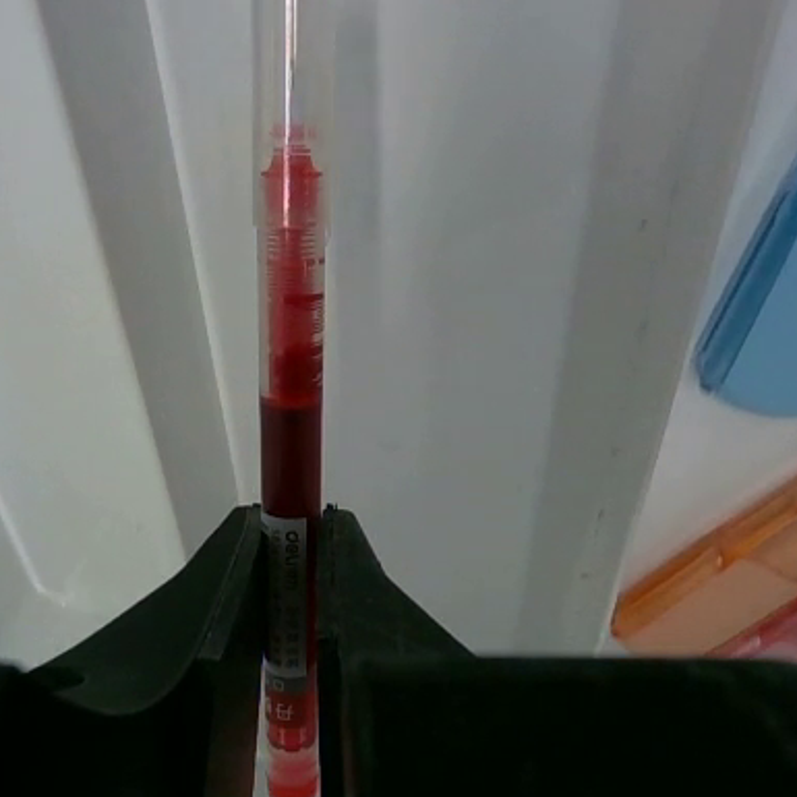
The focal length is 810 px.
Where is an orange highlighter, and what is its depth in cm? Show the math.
Location: (729, 580)
Endpoints: (741, 511), (796, 596)
Apparent size = sqrt((796 - 741)**2 + (596 - 511)**2) = 101 px
True size ~ 2.4 cm
Distance from the camera = focal length * true size / apparent size = 810 * 2.4 / 101 = 19.2 cm
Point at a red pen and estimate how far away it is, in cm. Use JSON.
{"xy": [284, 321], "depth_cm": 11.1}
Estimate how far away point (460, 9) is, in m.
0.136
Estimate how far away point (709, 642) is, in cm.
21.1
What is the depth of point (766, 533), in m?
0.186
